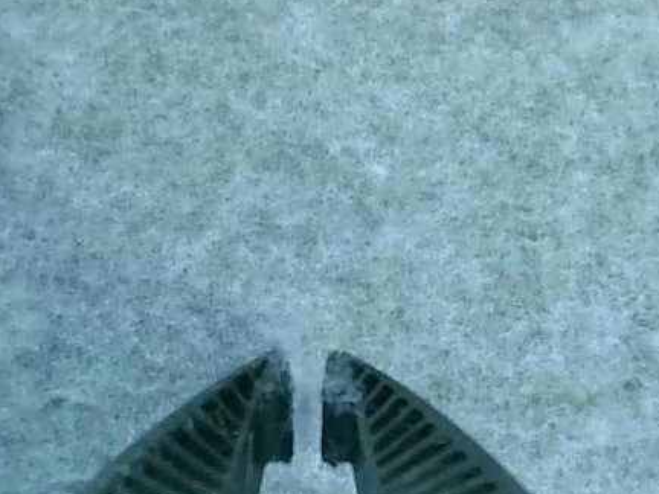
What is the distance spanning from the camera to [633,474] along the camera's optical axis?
149mm

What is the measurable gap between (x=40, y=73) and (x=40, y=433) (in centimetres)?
8.3

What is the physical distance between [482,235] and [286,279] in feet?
0.153

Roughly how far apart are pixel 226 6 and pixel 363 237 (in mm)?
68

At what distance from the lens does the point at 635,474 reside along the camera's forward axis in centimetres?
14.9

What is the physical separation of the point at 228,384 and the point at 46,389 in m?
0.055

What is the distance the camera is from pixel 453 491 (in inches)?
3.59

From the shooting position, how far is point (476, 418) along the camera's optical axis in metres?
0.151

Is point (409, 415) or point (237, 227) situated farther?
point (237, 227)

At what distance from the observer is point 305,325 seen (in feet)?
0.505

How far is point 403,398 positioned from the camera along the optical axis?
11.2cm

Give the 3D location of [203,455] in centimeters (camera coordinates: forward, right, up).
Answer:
(10.1, -1.8, -3.0)

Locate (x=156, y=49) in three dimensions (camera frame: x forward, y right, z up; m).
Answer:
(0.168, -0.042, 0.048)

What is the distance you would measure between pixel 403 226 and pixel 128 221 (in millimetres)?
63

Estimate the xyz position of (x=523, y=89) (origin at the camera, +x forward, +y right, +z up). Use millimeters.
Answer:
(167, 48, 39)

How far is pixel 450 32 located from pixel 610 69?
4.1cm

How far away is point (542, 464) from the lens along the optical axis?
0.149m

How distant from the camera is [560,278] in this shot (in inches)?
6.20

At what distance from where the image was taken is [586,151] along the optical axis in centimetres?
16.4

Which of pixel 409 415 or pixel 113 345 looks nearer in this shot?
pixel 409 415
